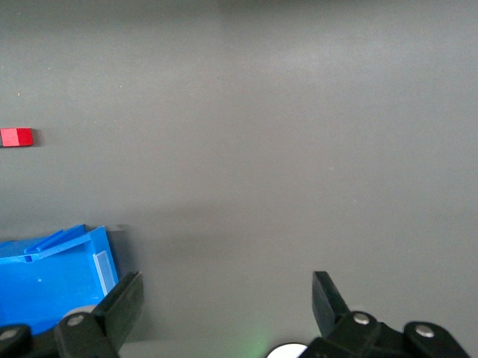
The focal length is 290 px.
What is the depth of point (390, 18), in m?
0.521
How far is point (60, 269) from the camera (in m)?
0.668
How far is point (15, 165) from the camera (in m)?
0.625
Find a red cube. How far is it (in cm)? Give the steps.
Location: (13, 137)
Edges: (16, 127), (16, 146)
Size in the image = 146 − 127 = 19 px
Real size ≈ 3.8 cm
Depth = focal length × real size ÷ size in the image = 290 × 3.8 ÷ 19 = 58.0 cm
